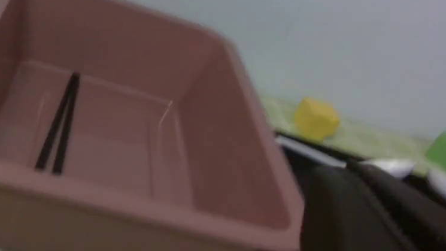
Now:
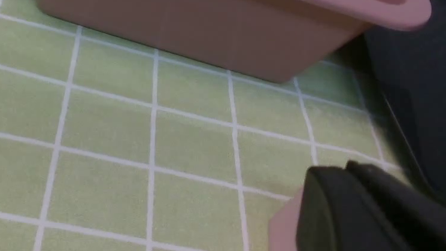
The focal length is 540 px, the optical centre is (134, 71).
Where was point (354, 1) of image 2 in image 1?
[242, 232]
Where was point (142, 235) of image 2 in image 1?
out of view
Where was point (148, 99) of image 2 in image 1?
out of view
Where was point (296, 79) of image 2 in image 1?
out of view
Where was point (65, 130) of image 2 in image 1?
out of view
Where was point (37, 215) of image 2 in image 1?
out of view
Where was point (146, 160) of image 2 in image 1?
out of view
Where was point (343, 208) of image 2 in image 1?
on the gripper
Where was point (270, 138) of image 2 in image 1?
out of view
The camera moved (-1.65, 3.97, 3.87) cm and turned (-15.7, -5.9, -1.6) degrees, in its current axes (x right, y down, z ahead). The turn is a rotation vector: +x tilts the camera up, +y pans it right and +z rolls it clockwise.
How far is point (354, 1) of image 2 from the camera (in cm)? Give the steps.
In image 1: (242, 232)
Lens distortion: small
Without the rotation = (242, 232) rotated by (15.7, 5.9, 1.6) degrees = (293, 85)
Parallax in y = 85 - 1 = 84 px
Pixels from centre = 85 - 71 = 14 px
Depth = (focal length · move down - pixels from centre · move ahead) / parallax = (540 · 3.97 - 14 · 3.87) / 84 = (2143.8 - 54.18) / 84 = 2089.62 / 84 = 24.9 cm
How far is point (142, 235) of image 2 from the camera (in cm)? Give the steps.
In image 1: out of view, so can't triangulate
Estimated depth ≈ 23.3 cm
